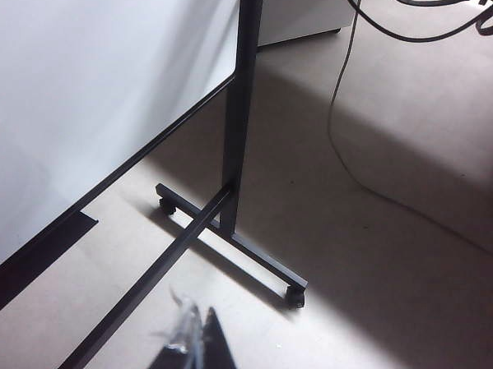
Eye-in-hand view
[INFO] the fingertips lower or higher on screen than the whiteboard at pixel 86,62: lower
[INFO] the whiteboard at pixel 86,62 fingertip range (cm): 30.0
